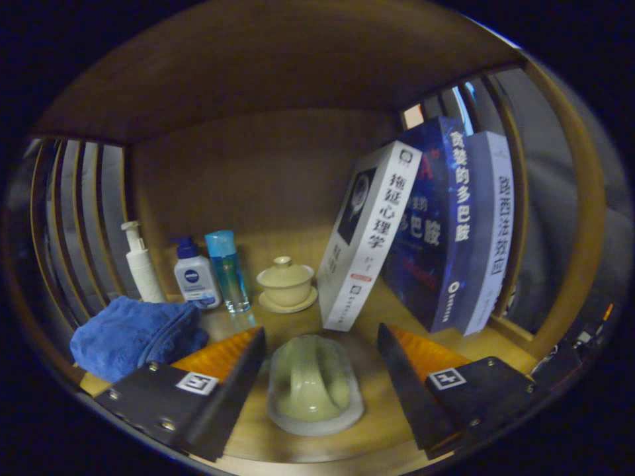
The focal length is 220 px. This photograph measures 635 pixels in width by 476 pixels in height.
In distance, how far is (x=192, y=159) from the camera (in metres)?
0.309

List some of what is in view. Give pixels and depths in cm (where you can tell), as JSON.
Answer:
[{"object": "white pump bottle", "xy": [141, 265], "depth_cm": 24.9}, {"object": "blue cloth", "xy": [133, 334]}, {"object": "pale green dish", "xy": [314, 387], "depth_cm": 10.8}, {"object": "dark blue cap", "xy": [187, 251], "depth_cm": 27.8}, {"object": "blue-capped clear bottle", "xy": [227, 270]}, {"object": "wooden countertop", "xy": [372, 424]}]

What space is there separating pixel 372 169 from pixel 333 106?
0.193 m

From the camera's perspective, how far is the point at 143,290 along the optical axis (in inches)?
10.08

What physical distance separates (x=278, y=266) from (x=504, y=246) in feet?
0.904

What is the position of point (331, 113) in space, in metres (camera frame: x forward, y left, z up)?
(0.331, -0.023, 0.260)

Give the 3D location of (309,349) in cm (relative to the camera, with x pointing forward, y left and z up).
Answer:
(14.7, 0.7, -9.9)

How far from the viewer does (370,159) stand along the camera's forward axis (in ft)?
0.875

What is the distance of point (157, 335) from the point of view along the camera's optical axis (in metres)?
0.145

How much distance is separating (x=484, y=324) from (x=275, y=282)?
27.2cm

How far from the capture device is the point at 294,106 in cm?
30.8

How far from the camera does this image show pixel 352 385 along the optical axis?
130 mm

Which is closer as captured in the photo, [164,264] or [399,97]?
[399,97]

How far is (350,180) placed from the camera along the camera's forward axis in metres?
0.344

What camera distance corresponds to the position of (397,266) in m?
0.299

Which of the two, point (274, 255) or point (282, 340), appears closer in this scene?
point (282, 340)

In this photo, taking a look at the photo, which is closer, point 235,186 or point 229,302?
point 229,302

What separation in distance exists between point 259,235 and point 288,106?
0.265m
